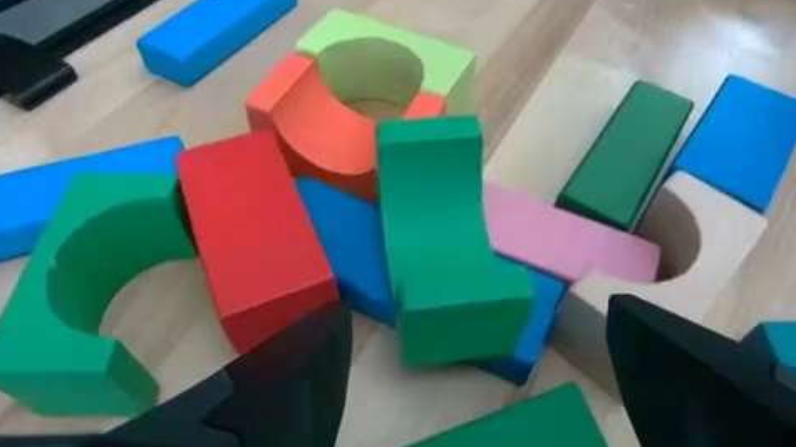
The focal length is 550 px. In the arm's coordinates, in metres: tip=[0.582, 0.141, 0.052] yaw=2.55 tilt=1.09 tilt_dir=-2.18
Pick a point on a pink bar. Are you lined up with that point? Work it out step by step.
Pink bar: at (542, 235)
Where the gripper would land if it went straight down: (458, 414)
Offset right in the image ≈ 0.025 m
Offset up in the image ≈ 0.048 m
Image right, in the arm's axes = (cos(yaw), sin(yaw)) = (cos(2.55), sin(2.55)) = (-0.830, 0.558)
Image up, in the arm's axes = (-sin(yaw), cos(yaw)) = (-0.558, -0.830)
Move = offset right × image right + offset up × image up = 0.025 × (-0.830, 0.558) + 0.048 × (-0.558, -0.830) = (-0.048, -0.026) m
Target = tip + move = (0.582, 0.141) + (-0.048, -0.026) = (0.534, 0.115) m
Distance to move = √((-0.048)² + (-0.026)²) = 0.055 m
Lined up (within 0.02 m)? 0.055 ≥ 0.02, so no
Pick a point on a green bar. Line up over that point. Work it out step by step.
Green bar: at (609, 190)
Where the gripper would land if it went straight down: (458, 414)
Offset right in the image ≈ 0.049 m
Offset up in the image ≈ 0.067 m
Image right, in the arm's axes = (cos(yaw), sin(yaw)) = (cos(2.55), sin(2.55)) = (-0.830, 0.558)
Image up, in the arm's axes = (-sin(yaw), cos(yaw)) = (-0.558, -0.830)
Move = offset right × image right + offset up × image up = 0.049 × (-0.830, 0.558) + 0.067 × (-0.558, -0.830) = (-0.078, -0.028) m
Target = tip + move = (0.582, 0.141) + (-0.078, -0.028) = (0.504, 0.113) m
Distance to move = √((-0.078)² + (-0.028)²) = 0.083 m
Already lined up (within 0.02 m)? 0.083 ≥ 0.02, so no
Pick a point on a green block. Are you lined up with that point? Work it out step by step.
Green block: at (64, 369)
Where the gripper would land if it went straight down: (458, 414)
Offset right in the image ≈ -0.088 m
Offset up in the image ≈ -0.005 m (measured parallel to the ground, though from here the point appears above the landing spot)
Image right, in the arm's axes = (cos(yaw), sin(yaw)) = (cos(2.55), sin(2.55)) = (-0.830, 0.558)
Image up, in the arm's axes = (-sin(yaw), cos(yaw)) = (-0.558, -0.830)
Move = offset right × image right + offset up × image up = -0.088 × (-0.830, 0.558) + (-0.005) × (-0.558, -0.830) = (0.076, -0.045) m
Target = tip + move = (0.582, 0.141) + (0.076, -0.045) = (0.658, 0.096) m
Distance to move = √(0.076² + (-0.045)²) = 0.088 m
Lined up (within 0.02 m)? 0.088 ≥ 0.02, so no
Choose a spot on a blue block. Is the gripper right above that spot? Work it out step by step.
Blue block: at (191, 42)
Where the gripper would land if it went straight down: (458, 414)
Offset right in the image ≈ -0.105 m
Offset up in the image ≈ 0.140 m
Image right, in the arm's axes = (cos(yaw), sin(yaw)) = (cos(2.55), sin(2.55)) = (-0.830, 0.558)
Image up, in the arm's axes = (-sin(yaw), cos(yaw)) = (-0.558, -0.830)
Move = offset right × image right + offset up × image up = -0.105 × (-0.830, 0.558) + 0.140 × (-0.558, -0.830) = (0.009, -0.175) m
Target = tip + move = (0.582, 0.141) + (0.009, -0.175) = (0.591, -0.034) m
Distance to move = √(0.009² + (-0.175)²) = 0.175 m
Lined up (within 0.02 m)? 0.175 ≥ 0.02, so no
